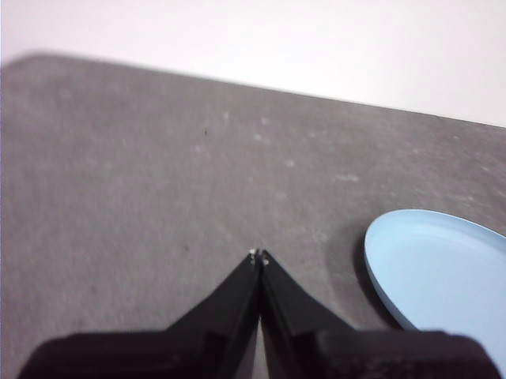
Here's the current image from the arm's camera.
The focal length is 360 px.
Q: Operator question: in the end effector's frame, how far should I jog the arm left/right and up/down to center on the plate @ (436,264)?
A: Right by 17.3 cm; down by 12.0 cm.
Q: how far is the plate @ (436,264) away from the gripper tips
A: 28.3 cm.
